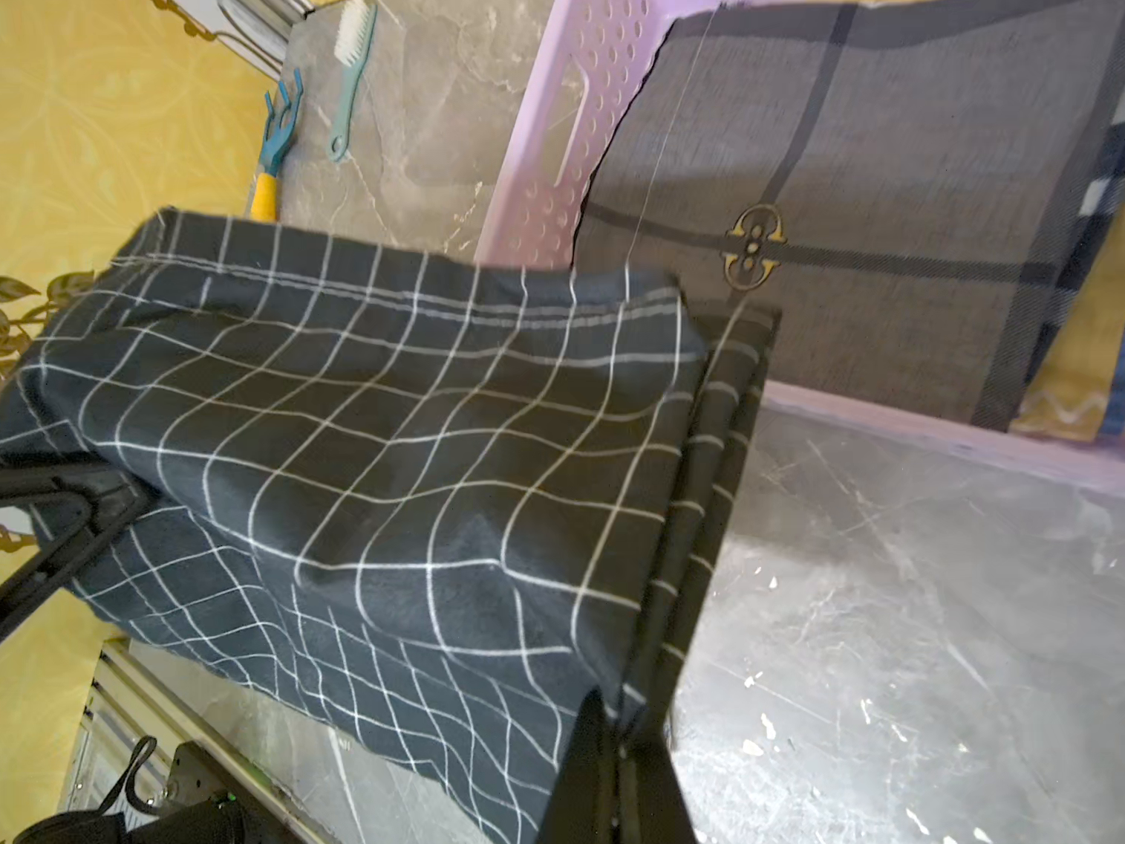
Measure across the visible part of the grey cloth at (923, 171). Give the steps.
Actual span ≈ 21.7 cm
Edge pixels: (644, 85), (1078, 219)
Apparent span = √((1078 - 644)² + (219 - 85)²) = 454 px
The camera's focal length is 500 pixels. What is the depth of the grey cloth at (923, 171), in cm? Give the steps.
Depth = focal length × actual span / apparent span = 500 × 21.7 / 454 = 23.9 cm
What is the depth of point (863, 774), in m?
0.23
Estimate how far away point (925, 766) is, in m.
0.22
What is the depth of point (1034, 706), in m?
0.21
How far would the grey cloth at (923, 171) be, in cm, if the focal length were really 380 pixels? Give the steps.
Depth = focal length × actual span / apparent span = 380 × 21.7 / 454 = 18.2 cm
